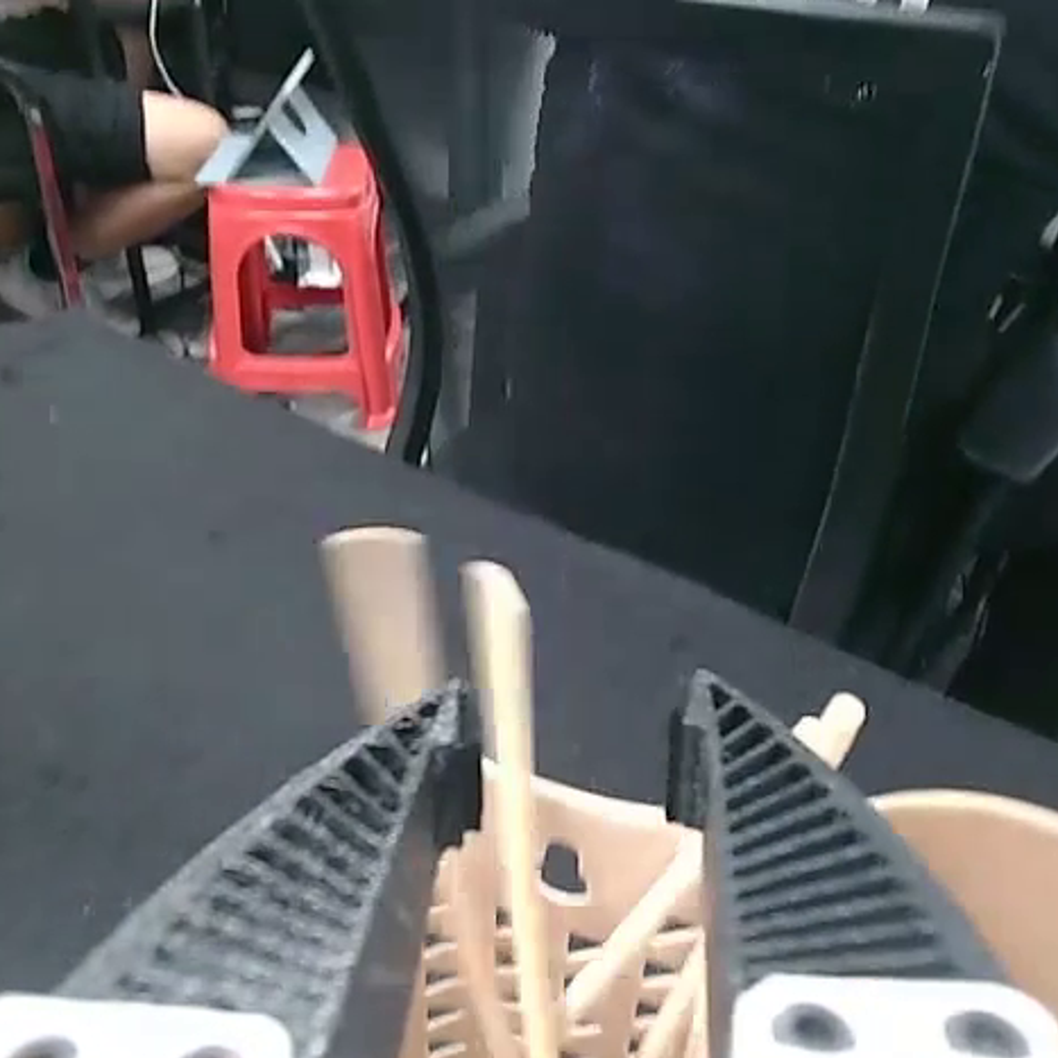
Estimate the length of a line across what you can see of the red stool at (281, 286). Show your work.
Real size ≈ 26.2 cm
Edge pixels: (212, 288), (389, 284)
Apparent size = √((389 - 212)² + (288 - 284)²) = 177 px
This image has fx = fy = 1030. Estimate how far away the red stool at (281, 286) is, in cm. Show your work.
Depth = focal length · real size / apparent size = 1030 · 26.2 / 177 = 152.5 cm
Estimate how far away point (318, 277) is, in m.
1.701
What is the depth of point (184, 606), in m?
0.411
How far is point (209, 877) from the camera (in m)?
0.093
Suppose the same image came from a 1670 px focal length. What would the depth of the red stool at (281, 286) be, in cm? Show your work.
Depth = focal length · real size / apparent size = 1670 · 26.2 / 177 = 247.2 cm
